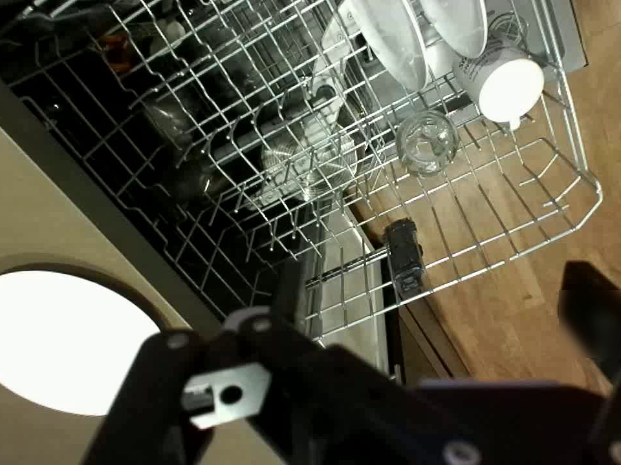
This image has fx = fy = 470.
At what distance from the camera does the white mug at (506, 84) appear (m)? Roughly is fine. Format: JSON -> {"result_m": 0.55}
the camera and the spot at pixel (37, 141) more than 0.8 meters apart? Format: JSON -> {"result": false}
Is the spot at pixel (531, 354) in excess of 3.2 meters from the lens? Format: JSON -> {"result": false}
